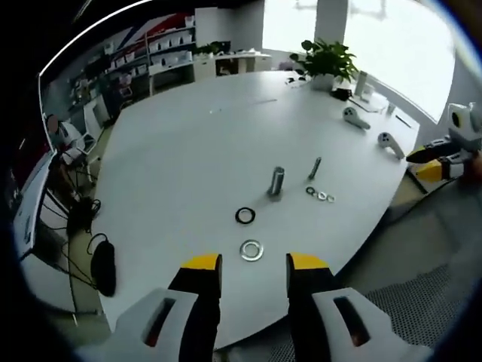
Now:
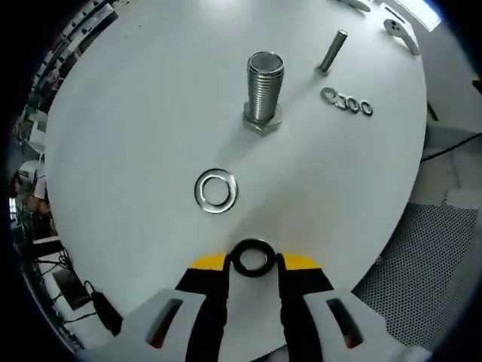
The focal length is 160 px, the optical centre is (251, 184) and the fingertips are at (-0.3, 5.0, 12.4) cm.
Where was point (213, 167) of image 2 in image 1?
[247, 207]
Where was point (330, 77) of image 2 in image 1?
[314, 181]
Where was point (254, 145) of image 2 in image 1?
[267, 204]
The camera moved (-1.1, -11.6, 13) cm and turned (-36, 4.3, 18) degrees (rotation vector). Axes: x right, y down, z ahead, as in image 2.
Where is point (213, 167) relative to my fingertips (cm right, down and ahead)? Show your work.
In image 1: (247, 207)
Lens distortion: small
With the camera's turn undone = (247, 207) rotated by (36, -4.3, -18) degrees = (224, 104)
Disparity in y = 104 - 167 = -63 px
Pixels from centre = 104 - 184 = -80 px
Depth = (focal length × move down - pixels from centre × move ahead) / disparity = (160 × (-11.6) - (-80) × 13) / (-63) = (-1856 - (-1040)) / (-63) = -816 / (-63) = 13.0 cm
Right of the camera = (x - centre x) × depth / focal length = (213 - 251) × 13.0 / 160 = -3.1 cm
Down from the camera = (y - centre y) × depth / focal length = (167 - 184) × 13.0 / 160 = -1.4 cm
From the fingertips = (right, down, depth) - fingertips = (-3.1, -1.4, 13.0) - (-0.3, 5.0, 12.4) = (-2.8, -6.4, 0.6) cm
Between the fingers? no
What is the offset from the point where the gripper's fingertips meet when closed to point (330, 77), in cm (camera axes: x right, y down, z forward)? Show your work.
In image 1: (314, 181)
Lens distortion: too large to triangulate
Depth by eye ≈ 13.1 cm
Right of the camera ≈ 8.6 cm
Down from the camera ≈ -11.8 cm
From the fingertips = (right, down, depth) - fingertips = (8.6, -11.8, 13.1) - (-0.3, 5.0, 12.4) = (8.9, -16.8, 0.7) cm
Between the fingers? no
